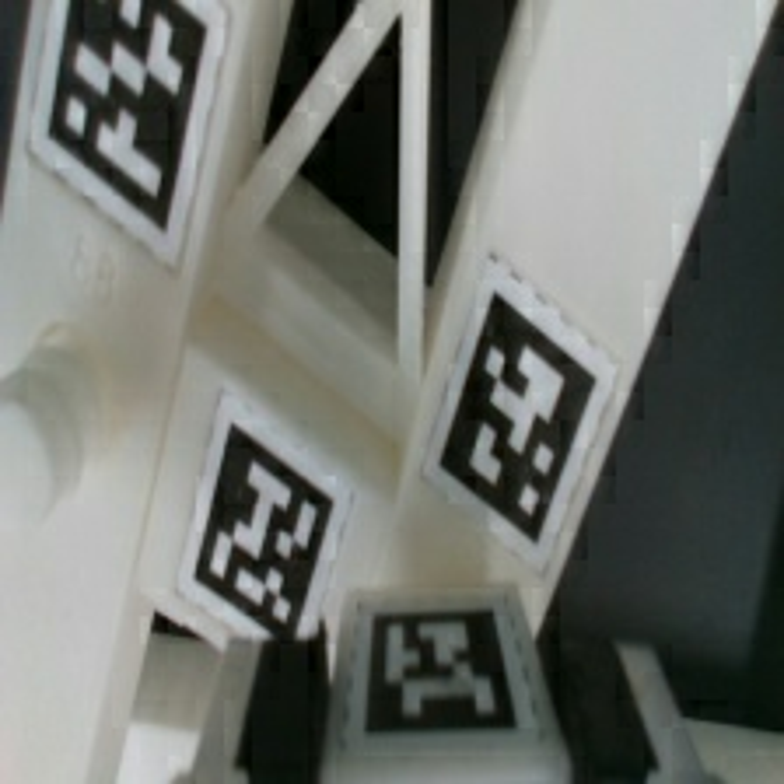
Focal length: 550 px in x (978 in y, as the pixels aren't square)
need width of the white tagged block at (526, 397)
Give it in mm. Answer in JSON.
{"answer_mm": 25}
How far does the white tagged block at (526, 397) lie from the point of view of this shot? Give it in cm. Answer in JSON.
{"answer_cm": 9.3}
